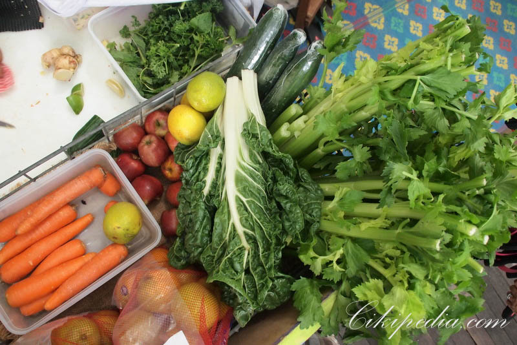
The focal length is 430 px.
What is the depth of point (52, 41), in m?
0.925
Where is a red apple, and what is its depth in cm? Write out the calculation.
Pixel: (152, 150)
Edges: (147, 135), (158, 166)
Apparent span = √((158 − 147)² + (166 − 135)²) = 33 px
Real span ≈ 6.5 cm
Depth = focal length × real span / apparent span = 430 × 6.5 / 33 = 84.7 cm
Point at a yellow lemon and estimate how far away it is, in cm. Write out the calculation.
Pixel: (122, 222)
Edges: (112, 241), (131, 203)
Apparent span = √((131 − 112)² + (241 − 203)²) = 42 px
Real span ≈ 7.2 cm
Depth = focal length × real span / apparent span = 430 × 7.2 / 42 = 73.7 cm
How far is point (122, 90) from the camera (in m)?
0.918
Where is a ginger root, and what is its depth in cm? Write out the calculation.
Pixel: (62, 62)
Edges: (41, 57), (77, 65)
Apparent span = √((77 − 41)² + (65 − 57)²) = 37 px
Real span ≈ 7.7 cm
Depth = focal length × real span / apparent span = 430 × 7.7 / 37 = 89.5 cm
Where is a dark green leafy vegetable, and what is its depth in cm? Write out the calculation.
Pixel: (243, 204)
Edges: (235, 78), (249, 318)
Apparent span = √((249 − 235)² + (318 − 78)²) = 240 px
Real span ≈ 39.1 cm
Depth = focal length × real span / apparent span = 430 × 39.1 / 240 = 70.1 cm
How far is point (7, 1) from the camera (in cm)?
90.1
